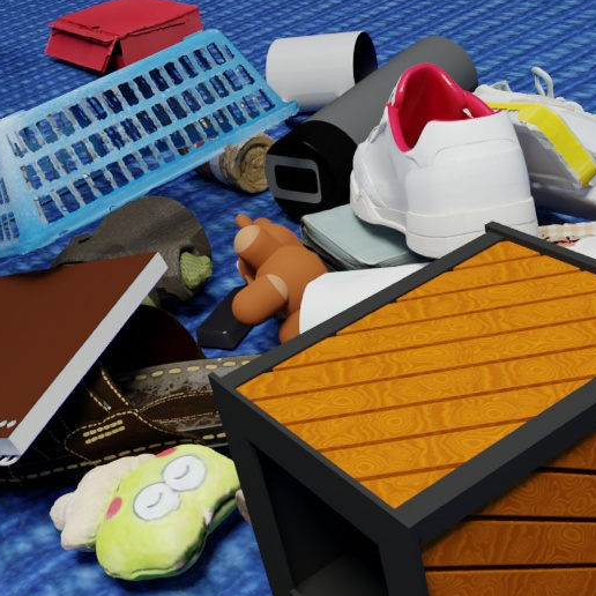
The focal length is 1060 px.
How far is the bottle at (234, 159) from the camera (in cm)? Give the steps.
Opposite edges: (194, 169), (264, 169)
True size parallel to the image plane ≈ 6.6 cm
Apparent size = 264 - 194 = 70 px
Depth = focal length * true size / apparent size = 1060 * 6.6 / 70 = 99.9 cm
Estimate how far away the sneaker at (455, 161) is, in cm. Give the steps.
Opposite edges: (430, 63), (430, 258)
True size parallel to the image plane ≈ 12.9 cm
Apparent size = 258 - 63 = 195 px
Depth = focal length * true size / apparent size = 1060 * 12.9 / 195 = 70.1 cm
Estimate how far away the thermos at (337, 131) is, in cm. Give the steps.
Opposite edges: (275, 197), (471, 57)
True size parallel to the image plane ≈ 21.6 cm
Apparent size = sqrt((471 - 275)^2 + (197 - 57)^2) = 241 px
Depth = focal length * true size / apparent size = 1060 * 21.6 / 241 = 95.0 cm
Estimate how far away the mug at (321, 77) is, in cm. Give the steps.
Opposite edges: (265, 67), (377, 67)
True size parallel to the image plane ≈ 11.7 cm
Apparent size = 377 - 265 = 112 px
Depth = focal length * true size / apparent size = 1060 * 11.7 / 112 = 110.7 cm
